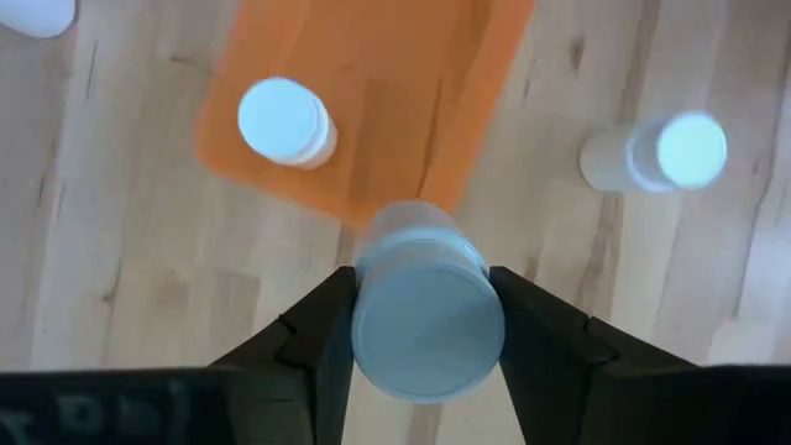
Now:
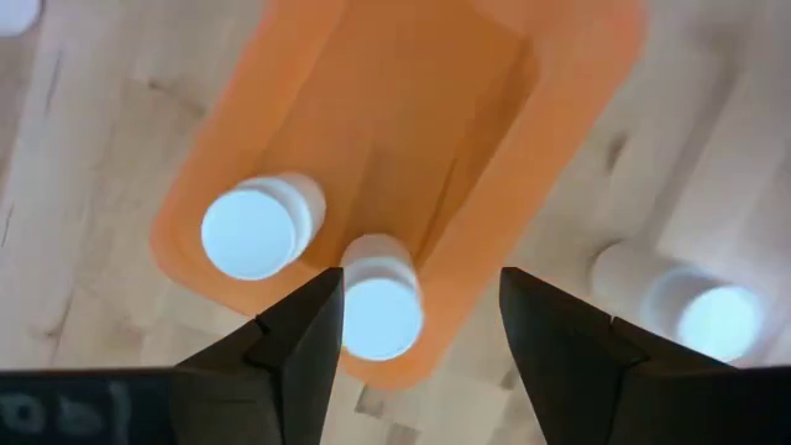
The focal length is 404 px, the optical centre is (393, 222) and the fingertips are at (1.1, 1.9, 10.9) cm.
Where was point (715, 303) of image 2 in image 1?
[684, 128]
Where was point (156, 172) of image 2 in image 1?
[184, 129]
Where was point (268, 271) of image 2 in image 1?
[302, 151]
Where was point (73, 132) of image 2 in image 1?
[111, 107]
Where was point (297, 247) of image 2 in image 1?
[320, 141]
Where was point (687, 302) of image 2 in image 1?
[660, 133]
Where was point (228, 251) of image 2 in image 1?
[264, 136]
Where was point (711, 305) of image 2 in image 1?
[681, 131]
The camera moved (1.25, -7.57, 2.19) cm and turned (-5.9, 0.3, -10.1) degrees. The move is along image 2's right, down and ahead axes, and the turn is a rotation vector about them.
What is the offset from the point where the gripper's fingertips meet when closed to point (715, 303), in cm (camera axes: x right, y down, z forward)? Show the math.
Match in image 1: (684, 128)
Lens distortion: small
Corrected for the turn = (684, 128) rotated by (5.9, -0.3, 10.1) degrees = (703, 138)
Shift in y = 138 - 303 = -165 px
Pixels from centre = 138 - 222 = -84 px
Depth = (focal length * move down - pixels from centre * move ahead) / shift = (404 * (-7.57) - (-84) * 2.19) / (-165) = (-3058.28 - (-183.96)) / (-165) = -2874.32 / (-165) = 17.4 cm
Right of the camera ≈ 14.1 cm
Down from the camera ≈ 3.6 cm
Offset = (right, down, depth) - fingertips = (14.1, 3.6, 17.4) - (1.1, 1.9, 10.9) = (13.0, 1.7, 6.5) cm
Between the fingers? no
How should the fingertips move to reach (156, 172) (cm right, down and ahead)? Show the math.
Match in image 1: (184, 129)
Lens distortion: small
Corrected for the turn = (184, 129) rotated by (5.9, -0.3, 10.1) degrees = (198, 47)
Shift in y = 47 - 172 = -125 px
Pixels from centre = 47 - 222 = -175 px
Depth = (focal length * move down - pixels from centre * move ahead) / shift = (404 * (-7.57) - (-175) * 2.19) / (-125) = (-3058.28 - (-383.25)) / (-125) = -2675.03 / (-125) = 21.4 cm
Right of the camera ≈ -12.7 cm
Down from the camera ≈ -2.7 cm
Offset = (right, down, depth) - fingertips = (-12.7, -2.7, 21.4) - (1.1, 1.9, 10.9) = (-13.8, -4.6, 10.5) cm
Between the fingers? no
